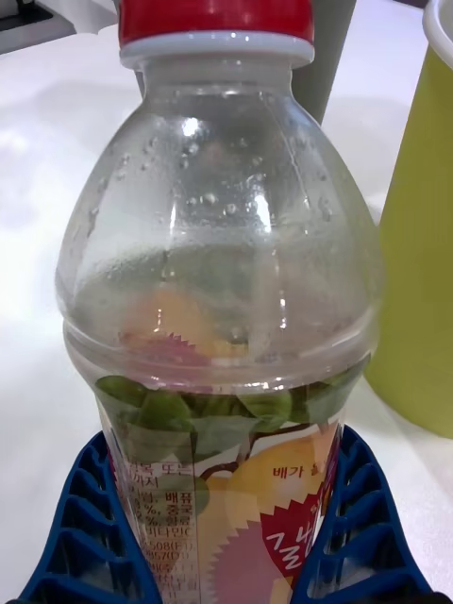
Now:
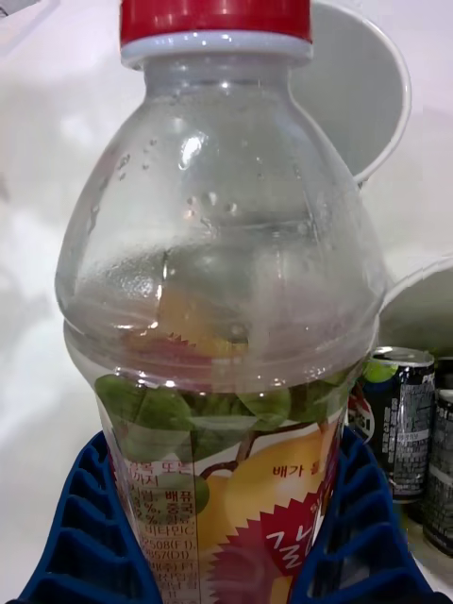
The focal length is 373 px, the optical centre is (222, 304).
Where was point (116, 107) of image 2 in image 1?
[53, 119]
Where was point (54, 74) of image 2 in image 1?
out of view
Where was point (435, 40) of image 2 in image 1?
[346, 60]
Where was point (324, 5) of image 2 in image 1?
out of view
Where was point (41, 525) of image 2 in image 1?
out of view
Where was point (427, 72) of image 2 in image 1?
[349, 76]
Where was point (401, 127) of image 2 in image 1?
out of view
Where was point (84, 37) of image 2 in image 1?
[20, 80]
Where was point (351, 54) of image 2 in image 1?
out of view
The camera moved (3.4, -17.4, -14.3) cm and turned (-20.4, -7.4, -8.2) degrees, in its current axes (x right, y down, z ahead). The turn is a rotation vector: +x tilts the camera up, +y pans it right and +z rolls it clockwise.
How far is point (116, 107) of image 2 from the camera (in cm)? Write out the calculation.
Same point in image 1: (53, 119)
Lens distortion: small
Without the rotation = (53, 119) rotated by (20.4, 7.4, 8.2) degrees = (112, -103)
Shift in y = -103 - 107 = -210 px
Pixels from centre = -103 - 304 = -407 px
Depth = (focal length * move down - pixels from centre * move ahead) / shift = (373 * (-17.4) - (-407) * (-14.3)) / (-210) = (-6490.2 - 5820.1) / (-210) = -12310.3 / (-210) = 58.6 cm
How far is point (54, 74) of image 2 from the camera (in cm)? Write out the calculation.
Same point in image 1: out of view, so can't triangulate
Depth by eye ~ 61.8 cm
